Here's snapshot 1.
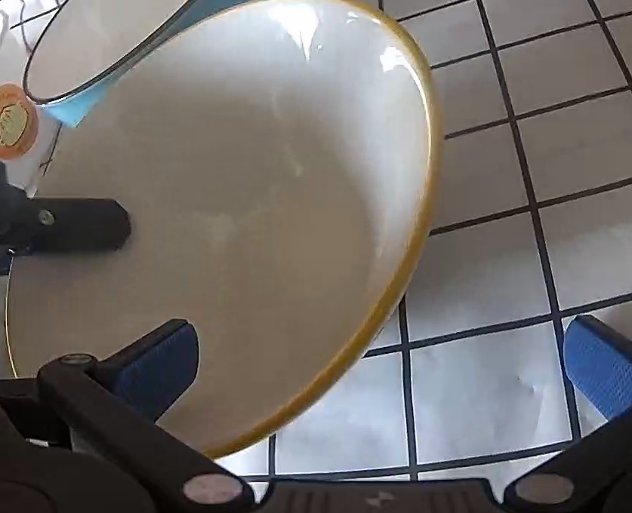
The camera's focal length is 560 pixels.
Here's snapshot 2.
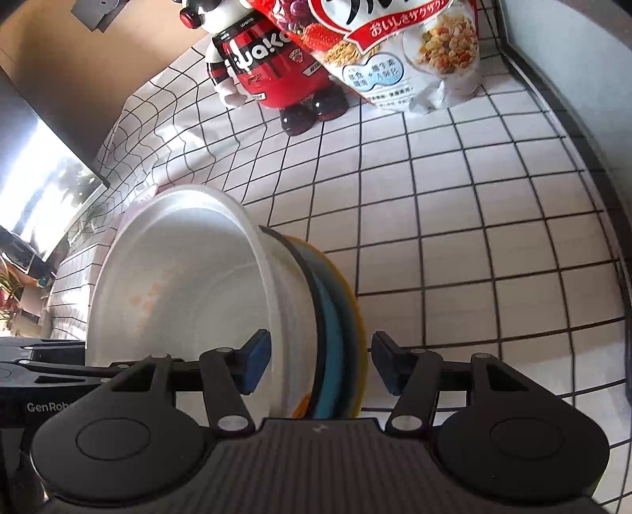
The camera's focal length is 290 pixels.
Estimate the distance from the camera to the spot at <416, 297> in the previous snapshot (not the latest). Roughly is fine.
roughly 0.18 m

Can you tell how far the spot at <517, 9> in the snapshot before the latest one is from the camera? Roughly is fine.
roughly 0.22 m

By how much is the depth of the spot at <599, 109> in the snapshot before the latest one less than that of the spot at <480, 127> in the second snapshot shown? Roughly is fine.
0.04 m

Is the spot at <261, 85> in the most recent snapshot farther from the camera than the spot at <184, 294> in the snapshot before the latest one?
yep

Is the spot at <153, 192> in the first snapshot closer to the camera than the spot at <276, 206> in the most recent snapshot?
yep

